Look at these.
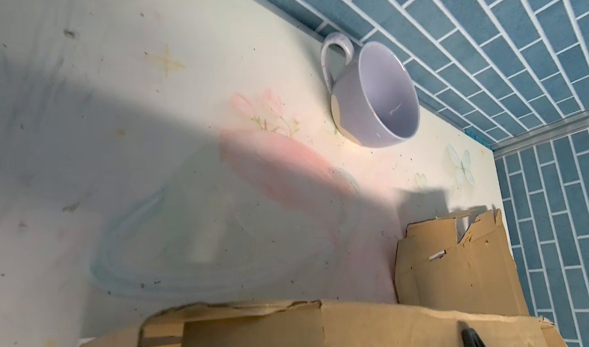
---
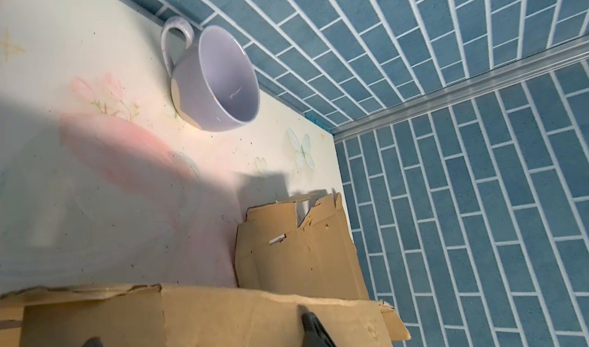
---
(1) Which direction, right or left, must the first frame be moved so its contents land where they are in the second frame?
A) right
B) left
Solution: B) left
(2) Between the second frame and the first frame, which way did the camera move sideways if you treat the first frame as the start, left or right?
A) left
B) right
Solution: B) right
